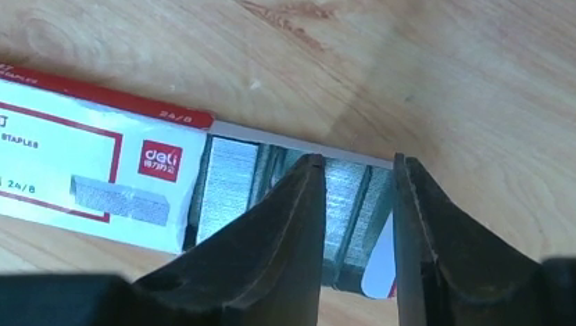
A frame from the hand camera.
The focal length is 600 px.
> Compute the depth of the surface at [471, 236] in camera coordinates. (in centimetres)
9.0
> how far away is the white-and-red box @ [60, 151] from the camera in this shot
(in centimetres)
15.9
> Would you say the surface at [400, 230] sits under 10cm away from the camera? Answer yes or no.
No
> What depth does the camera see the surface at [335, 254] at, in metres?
0.170
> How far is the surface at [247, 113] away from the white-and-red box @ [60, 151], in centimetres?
4.8
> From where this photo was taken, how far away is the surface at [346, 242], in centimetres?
16.8
